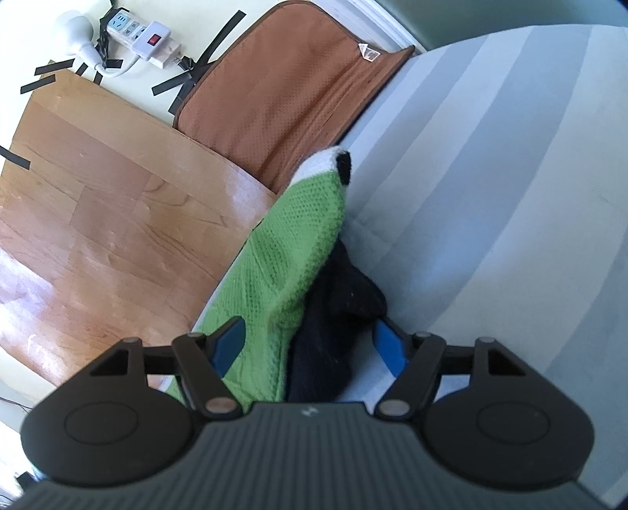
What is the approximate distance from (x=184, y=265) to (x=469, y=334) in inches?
20.73

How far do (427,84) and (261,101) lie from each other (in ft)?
0.969

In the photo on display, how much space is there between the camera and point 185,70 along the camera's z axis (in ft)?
1.301

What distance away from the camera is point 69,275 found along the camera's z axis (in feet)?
1.505

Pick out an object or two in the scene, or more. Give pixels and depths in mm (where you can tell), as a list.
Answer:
- brown mat (283, 98): 445 mm
- striped blue-grey cloth (491, 204): 129 mm
- green knit sock (283, 259)
- dark garment (334, 330)

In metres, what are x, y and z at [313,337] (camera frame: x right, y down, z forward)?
(0.002, 0.041, 0.141)

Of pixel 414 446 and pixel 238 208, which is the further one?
pixel 238 208

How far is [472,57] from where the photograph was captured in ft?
0.646

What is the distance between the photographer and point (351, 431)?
5.0cm

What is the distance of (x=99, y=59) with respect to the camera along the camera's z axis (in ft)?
0.987

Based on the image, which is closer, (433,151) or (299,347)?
(299,347)

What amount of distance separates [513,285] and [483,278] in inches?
0.65

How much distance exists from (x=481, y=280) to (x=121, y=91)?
1.903 feet

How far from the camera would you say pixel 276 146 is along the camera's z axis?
1.542 feet

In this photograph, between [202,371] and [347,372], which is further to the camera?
[347,372]

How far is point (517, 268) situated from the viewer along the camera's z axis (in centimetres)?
10.3

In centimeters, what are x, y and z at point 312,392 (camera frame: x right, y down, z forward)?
(0.2, 7.2, 14.1)

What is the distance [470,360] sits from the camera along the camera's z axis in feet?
0.253
